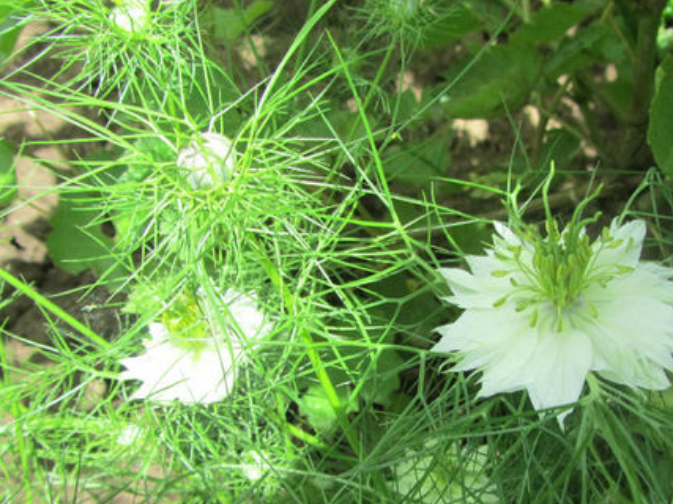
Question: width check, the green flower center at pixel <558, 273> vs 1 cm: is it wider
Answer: Yes

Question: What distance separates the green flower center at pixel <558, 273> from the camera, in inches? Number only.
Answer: 7.4

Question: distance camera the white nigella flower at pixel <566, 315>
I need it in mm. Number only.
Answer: 188

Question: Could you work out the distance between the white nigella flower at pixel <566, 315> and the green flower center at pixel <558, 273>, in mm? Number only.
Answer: 8

